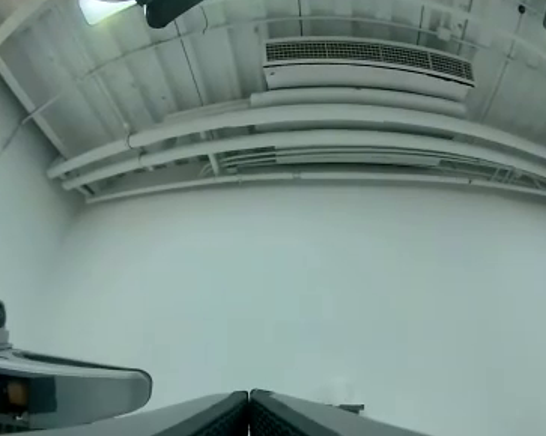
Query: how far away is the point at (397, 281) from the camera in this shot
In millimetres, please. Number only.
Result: 1131
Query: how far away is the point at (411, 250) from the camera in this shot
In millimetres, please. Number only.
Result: 1250
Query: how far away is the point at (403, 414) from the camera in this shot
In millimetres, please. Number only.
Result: 709
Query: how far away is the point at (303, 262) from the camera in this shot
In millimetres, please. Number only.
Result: 1241
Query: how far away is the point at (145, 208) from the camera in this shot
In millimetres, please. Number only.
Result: 1668
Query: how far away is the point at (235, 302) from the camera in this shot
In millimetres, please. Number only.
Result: 1113
